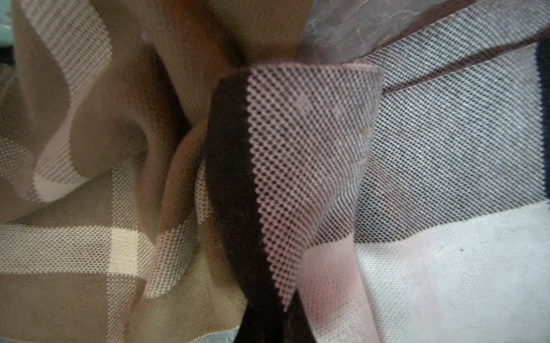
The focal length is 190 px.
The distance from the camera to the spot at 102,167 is 10.1 centimetres.
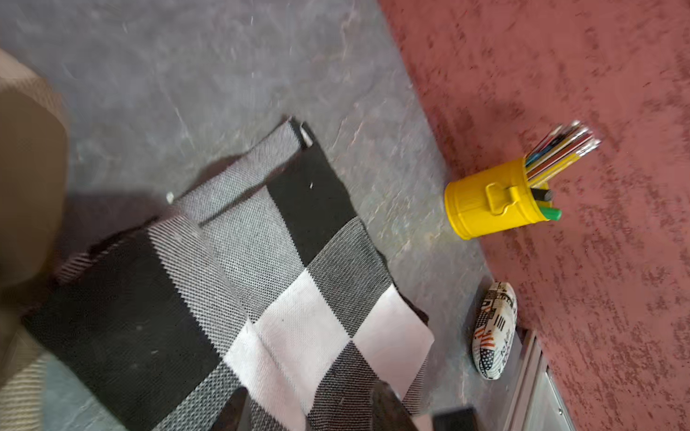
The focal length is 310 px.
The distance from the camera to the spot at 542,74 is 50.5 centimetres.
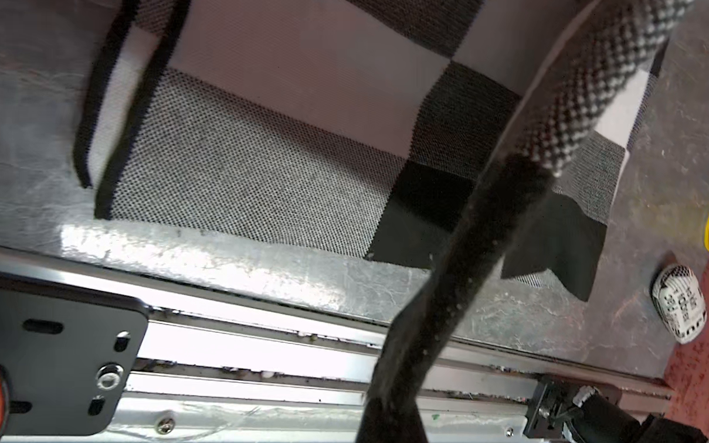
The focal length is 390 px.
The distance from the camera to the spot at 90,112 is 20.1 centimetres.
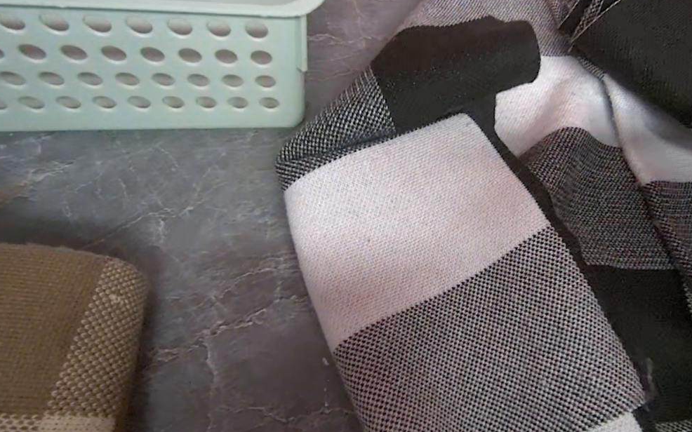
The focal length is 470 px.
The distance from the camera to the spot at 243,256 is 23.9 centimetres.
